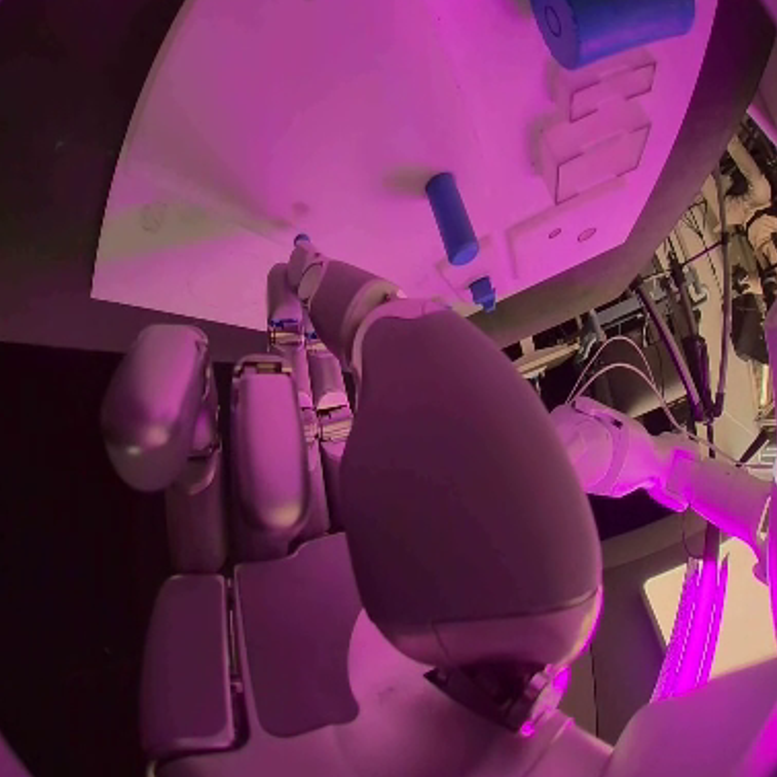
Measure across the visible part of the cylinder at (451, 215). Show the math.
Real size ≈ 4.2 cm
Opposite edges: (438, 176), (466, 262)
Size in pixels = sqrt((466 - 438)^2 + (262 - 176)^2) = 90 px
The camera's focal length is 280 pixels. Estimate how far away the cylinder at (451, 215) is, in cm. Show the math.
Depth = focal length * real size / size in pixels = 280 * 4.2 / 90 = 13.1 cm
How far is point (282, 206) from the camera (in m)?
0.140
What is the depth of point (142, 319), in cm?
18.4
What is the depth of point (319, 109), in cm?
9.7
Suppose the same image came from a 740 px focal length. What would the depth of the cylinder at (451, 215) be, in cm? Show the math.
Depth = focal length * real size / size in pixels = 740 * 4.2 / 90 = 34.5 cm
